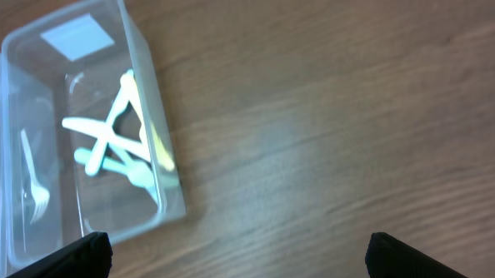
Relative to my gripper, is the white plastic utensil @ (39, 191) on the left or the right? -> left
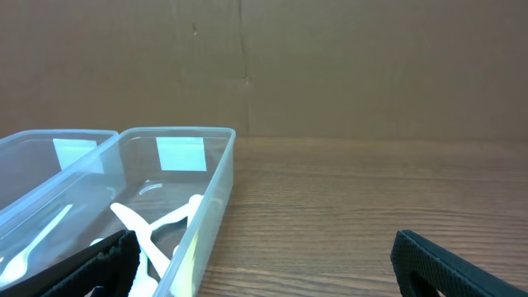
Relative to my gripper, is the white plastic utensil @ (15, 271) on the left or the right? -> left
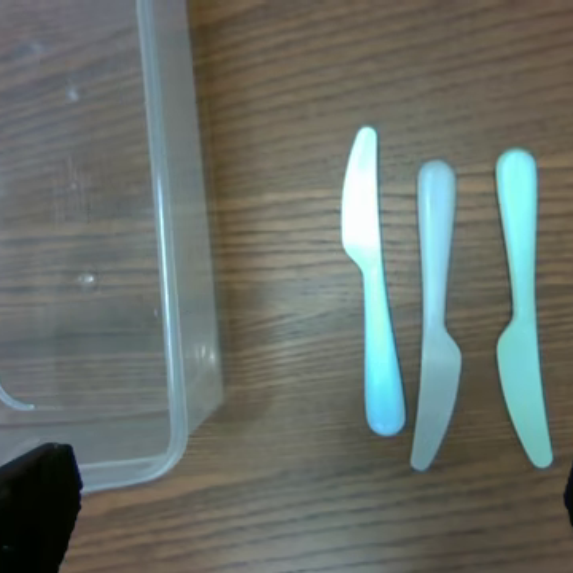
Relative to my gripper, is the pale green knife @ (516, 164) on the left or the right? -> right
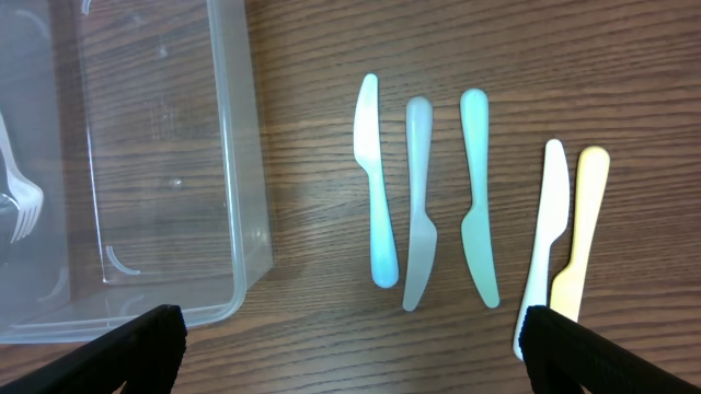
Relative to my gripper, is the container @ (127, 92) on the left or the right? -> left
